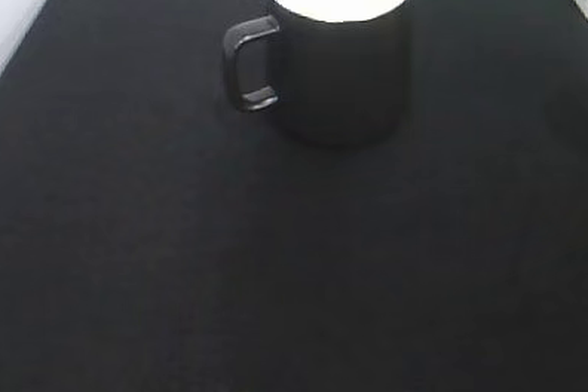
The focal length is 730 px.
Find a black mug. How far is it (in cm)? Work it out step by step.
Position in the image: (333, 42)
Edge pixels: (223, 42), (409, 47)
Apparent span = √((409 - 223)² + (47 - 42)²) = 186 px
Real span ≈ 10.6 cm
Distance from the camera = focal length × real span / apparent span = 730 × 10.6 / 186 = 41.6 cm
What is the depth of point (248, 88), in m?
0.465
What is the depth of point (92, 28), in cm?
52.5
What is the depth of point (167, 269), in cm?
37.3
